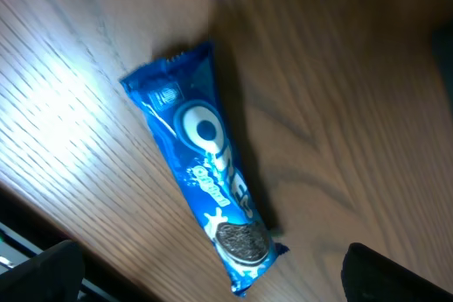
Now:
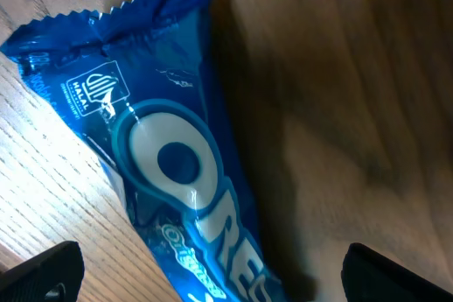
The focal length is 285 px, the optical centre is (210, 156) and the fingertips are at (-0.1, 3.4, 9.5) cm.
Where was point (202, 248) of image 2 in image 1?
[217, 175]
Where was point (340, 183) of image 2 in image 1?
[284, 145]
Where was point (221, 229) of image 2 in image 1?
[226, 165]
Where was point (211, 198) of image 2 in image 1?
[221, 147]
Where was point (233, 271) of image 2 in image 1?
[232, 189]
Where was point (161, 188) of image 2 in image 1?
[197, 144]
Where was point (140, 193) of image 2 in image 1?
[185, 148]
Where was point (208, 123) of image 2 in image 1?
[217, 110]
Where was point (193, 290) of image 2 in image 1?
[208, 208]
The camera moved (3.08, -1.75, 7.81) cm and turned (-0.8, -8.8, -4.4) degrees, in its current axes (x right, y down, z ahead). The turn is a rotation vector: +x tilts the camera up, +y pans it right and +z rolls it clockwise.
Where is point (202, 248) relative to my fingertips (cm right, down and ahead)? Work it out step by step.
In image 1: (217, 175)
Lens distortion: small
With the camera's turn undone = (217, 175) rotated by (0.8, 8.8, 4.4) degrees = (260, 173)
Disparity in y = 173 - 248 = -75 px
Pixels from centre = 173 - 156 = 17 px
Depth = (focal length * move down - pixels from centre * move ahead) / disparity = (285 * (-1.75) - 17 * 7.81) / (-75) = (-498.75 - 132.77) / (-75) = -631.52 / (-75) = 8.4 cm
Right of the camera = (x - centre x) * depth / focal length = (202 - 210) * 8.4 / 285 = -0.2 cm
Down from the camera = (y - centre y) * depth / focal length = (248 - 156) * 8.4 / 285 = 2.7 cm
Offset = (right, down, depth) - fingertips = (-0.2, 2.7, 8.4) - (-0.1, 3.4, 9.5) = (-0.1, -0.7, -1.1) cm
If I closed now, would that point be between the fingertips? maybe
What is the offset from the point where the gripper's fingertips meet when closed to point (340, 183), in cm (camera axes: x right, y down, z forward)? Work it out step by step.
In image 1: (284, 145)
Lens distortion: small
With the camera's turn undone = (284, 145) rotated by (0.8, 8.8, 4.4) degrees = (334, 148)
Disparity in y = 148 - 183 = -35 px
Pixels from centre = 148 - 156 = -8 px
Depth = (focal length * move down - pixels from centre * move ahead) / disparity = (285 * (-1.75) - (-8) * 7.81) / (-35) = (-498.75 - (-62.48)) / (-35) = -436.27 / (-35) = 12.5 cm
Right of the camera = (x - centre x) * depth / focal length = (340 - 210) * 12.5 / 285 = 5.7 cm
Down from the camera = (y - centre y) * depth / focal length = (183 - 156) * 12.5 / 285 = 1.2 cm
Offset = (right, down, depth) - fingertips = (5.7, 1.2, 12.5) - (-0.1, 3.4, 9.5) = (5.8, -2.2, 3.0) cm
If I closed now, would that point be between the fingertips? no
